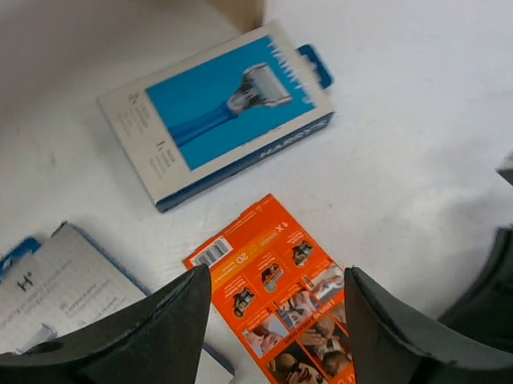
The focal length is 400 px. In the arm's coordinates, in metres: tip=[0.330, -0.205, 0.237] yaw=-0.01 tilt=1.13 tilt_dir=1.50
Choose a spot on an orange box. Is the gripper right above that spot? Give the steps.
Orange box: pixel (277, 285)
Going straight down, the gripper lands at: (258, 299)
Error right in the image ≈ 0.015 m
Error up in the image ≈ 0.011 m
Image right, in the arm's axes = (cos(yaw), sin(yaw)) = (cos(-0.01), sin(-0.01)) = (1.000, -0.010)
Image up, in the arm's axes = (-sin(yaw), cos(yaw)) = (0.010, 1.000)
Move = error right × image right + error up × image up = 0.015 × (1.000, -0.010) + 0.011 × (0.010, 1.000) = (0.015, 0.011) m
New position = tip + move = (0.330, -0.205) + (0.015, 0.011) = (0.345, -0.194) m
Length of the move = √(0.015² + 0.011²) = 0.019 m
Lined up (within 0.02 m)? 0.019 < 0.02, so yes
